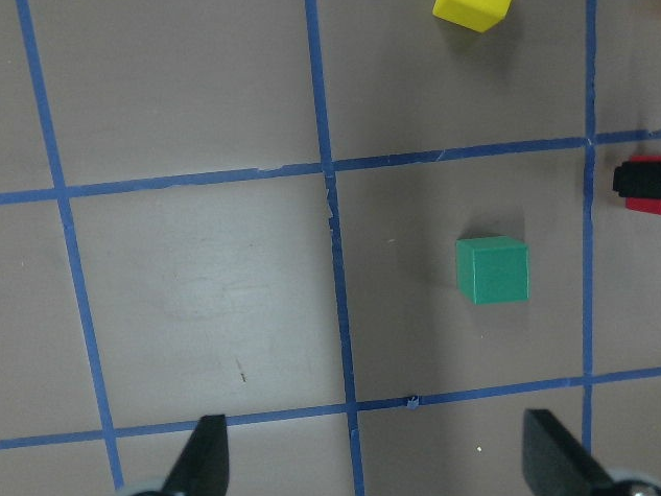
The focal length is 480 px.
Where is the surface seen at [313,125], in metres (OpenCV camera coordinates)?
(-0.015, -0.108, 0.427)

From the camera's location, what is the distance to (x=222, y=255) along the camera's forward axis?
1.463 feet

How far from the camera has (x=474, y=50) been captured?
42.0 cm

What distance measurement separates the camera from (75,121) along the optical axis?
0.419 metres

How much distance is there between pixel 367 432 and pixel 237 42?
1.264 ft

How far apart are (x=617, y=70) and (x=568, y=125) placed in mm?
63

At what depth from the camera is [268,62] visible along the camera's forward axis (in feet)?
1.364

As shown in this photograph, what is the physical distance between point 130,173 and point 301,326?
0.207 m

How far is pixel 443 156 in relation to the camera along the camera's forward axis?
0.437 m

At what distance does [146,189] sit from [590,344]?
448mm

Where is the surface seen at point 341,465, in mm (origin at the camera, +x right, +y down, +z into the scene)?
(12, 221, 491)

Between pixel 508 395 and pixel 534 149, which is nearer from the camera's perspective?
pixel 534 149

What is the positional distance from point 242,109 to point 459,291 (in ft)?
0.855

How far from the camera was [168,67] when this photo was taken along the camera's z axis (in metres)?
0.413

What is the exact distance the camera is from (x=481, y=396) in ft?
1.583

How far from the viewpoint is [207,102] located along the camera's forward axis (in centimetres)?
42.0

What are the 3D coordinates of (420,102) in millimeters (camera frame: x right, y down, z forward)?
(79, -128, 427)

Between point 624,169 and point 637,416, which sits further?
point 637,416

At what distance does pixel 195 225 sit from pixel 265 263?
0.236 feet

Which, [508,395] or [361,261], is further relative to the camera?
[508,395]

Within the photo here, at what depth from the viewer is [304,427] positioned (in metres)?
0.482
